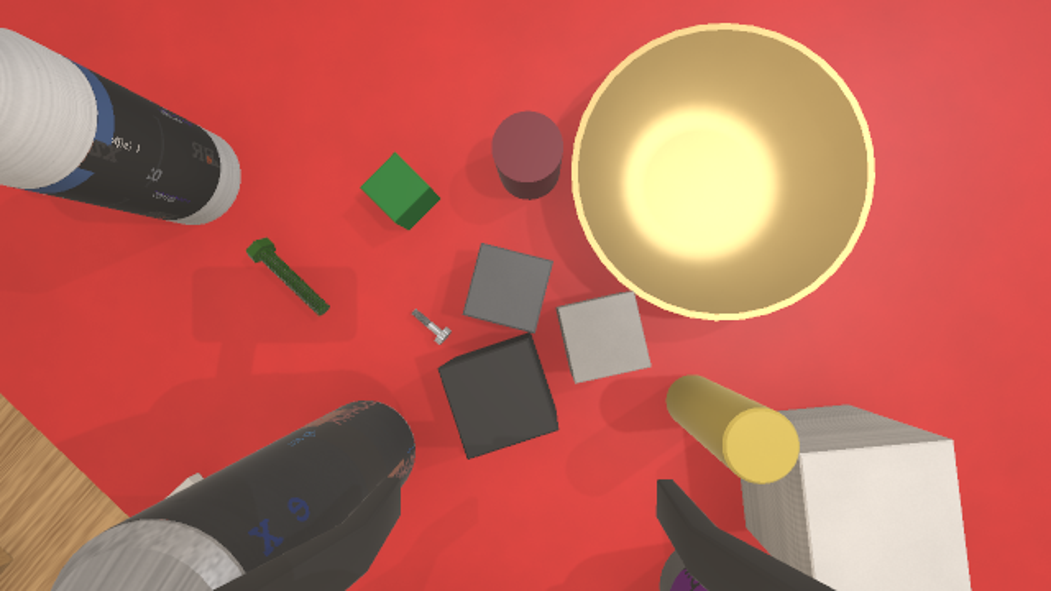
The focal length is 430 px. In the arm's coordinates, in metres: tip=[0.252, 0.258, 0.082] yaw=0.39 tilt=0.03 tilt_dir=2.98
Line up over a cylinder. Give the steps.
Cylinder: pixel (734, 429)
Going straight down, the gripper lands at: (533, 415)
Error right in the image ~ 0.073 m
Error up in the image ~ 0.015 m, ignoring height (the point only appears below the landing spot because of the viewpoint)
Image right, in the arm's axes = (cos(yaw), sin(yaw)) = (cos(0.39), sin(0.39)) = (0.925, 0.380)
Image up, in the arm's axes = (-sin(yaw), cos(yaw)) = (-0.380, 0.925)
Move = error right * image right + error up * image up = 0.073 * (0.925, 0.380) + 0.015 * (-0.380, 0.925) = (0.062, 0.042) m
Target = tip + move = (0.252, 0.258) + (0.062, 0.042) = (0.314, 0.300) m
Length of the move = sqrt(0.062**2 + 0.042**2) = 0.075 m
Lined up already (within 0.02 m)? 0.075 >= 0.02, so no
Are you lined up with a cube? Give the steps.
Cube: pixel (500, 396)
Going straight down, the gripper lands at: (533, 415)
Error right in the image ~ -0.015 m
Error up in the image ~ 0.019 m
Image right, in the arm's axes = (cos(yaw), sin(yaw)) = (cos(0.39), sin(0.39)) = (0.925, 0.380)
Image up, in the arm's axes = (-sin(yaw), cos(yaw)) = (-0.380, 0.925)
Move = error right * image right + error up * image up = -0.015 * (0.925, 0.380) + 0.019 * (-0.380, 0.925) = (-0.021, 0.012) m
Target = tip + move = (0.252, 0.258) + (-0.021, 0.012) = (0.231, 0.270) m
Length of the move = sqrt((-0.021)**2 + 0.012**2) = 0.024 m
Lined up (within 0.02 m)? 0.024 >= 0.02, so no
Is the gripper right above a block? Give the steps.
Block: pixel (603, 337)
Going straight down, the gripper lands at: (533, 415)
Error right in the image ~ 0.031 m
Error up in the image ~ 0.044 m
Image right, in the arm's axes = (cos(yaw), sin(yaw)) = (cos(0.39), sin(0.39)) = (0.925, 0.380)
Image up, in the arm's axes = (-sin(yaw), cos(yaw)) = (-0.380, 0.925)
Move = error right * image right + error up * image up = 0.031 * (0.925, 0.380) + 0.044 * (-0.380, 0.925) = (0.012, 0.052) m
Target = tip + move = (0.252, 0.258) + (0.012, 0.052) = (0.264, 0.310) m
Length of the move = sqrt(0.012**2 + 0.052**2) = 0.053 m
Lined up (within 0.02 m)? 0.053 >= 0.02, so no
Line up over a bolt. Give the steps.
Bolt: pixel (432, 327)
Going straight down, the gripper lands at: (533, 415)
Error right in the image ~ -0.053 m
Error up in the image ~ 0.047 m
Image right, in the arm's axes = (cos(yaw), sin(yaw)) = (cos(0.39), sin(0.39)) = (0.925, 0.380)
Image up, in the arm's axes = (-sin(yaw), cos(yaw)) = (-0.380, 0.925)
Move = error right * image right + error up * image up = -0.053 * (0.925, 0.380) + 0.047 * (-0.380, 0.925) = (-0.067, 0.023) m
Target = tip + move = (0.252, 0.258) + (-0.067, 0.023) = (0.185, 0.281) m
Length of the move = sqrt((-0.067)**2 + 0.023**2) = 0.071 m
Lined up already (within 0.02 m)? 0.071 >= 0.02, so no
